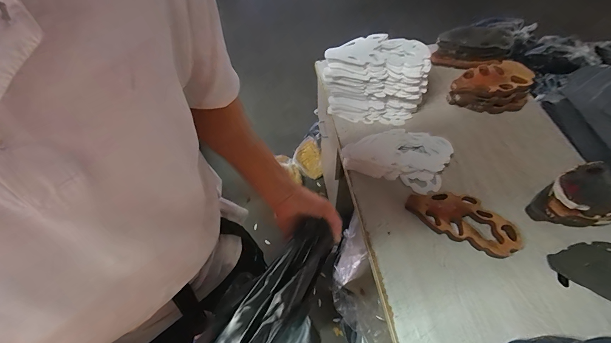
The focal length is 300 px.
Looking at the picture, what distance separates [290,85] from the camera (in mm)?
2040

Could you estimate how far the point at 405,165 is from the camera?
687 millimetres

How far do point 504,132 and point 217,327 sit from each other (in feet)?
2.711

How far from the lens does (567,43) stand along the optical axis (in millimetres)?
1501

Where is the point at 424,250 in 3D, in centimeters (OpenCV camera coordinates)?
(25.1, 16.6, 62.6)

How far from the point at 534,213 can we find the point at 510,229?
88 mm

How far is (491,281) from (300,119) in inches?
60.06

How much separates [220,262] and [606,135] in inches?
51.42

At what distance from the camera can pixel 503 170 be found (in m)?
0.731

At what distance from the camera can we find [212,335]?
397 mm

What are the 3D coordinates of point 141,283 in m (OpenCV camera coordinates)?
(-0.177, 0.121, 0.321)

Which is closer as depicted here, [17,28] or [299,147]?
[17,28]

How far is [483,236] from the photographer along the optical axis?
24.47 inches

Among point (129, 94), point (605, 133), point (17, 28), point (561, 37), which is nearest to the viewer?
point (17, 28)

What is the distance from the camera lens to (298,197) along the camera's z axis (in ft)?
1.556

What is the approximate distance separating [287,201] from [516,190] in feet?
1.837

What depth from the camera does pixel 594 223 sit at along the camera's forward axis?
1.969 ft

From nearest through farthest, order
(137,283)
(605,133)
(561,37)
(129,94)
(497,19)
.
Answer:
(129,94) → (137,283) → (605,133) → (561,37) → (497,19)

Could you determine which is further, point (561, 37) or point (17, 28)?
point (561, 37)

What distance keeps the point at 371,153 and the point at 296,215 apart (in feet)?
1.006

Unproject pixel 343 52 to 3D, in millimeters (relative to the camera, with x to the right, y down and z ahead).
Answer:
(88, -275, 686)

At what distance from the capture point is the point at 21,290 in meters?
0.215

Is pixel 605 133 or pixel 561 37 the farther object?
pixel 561 37
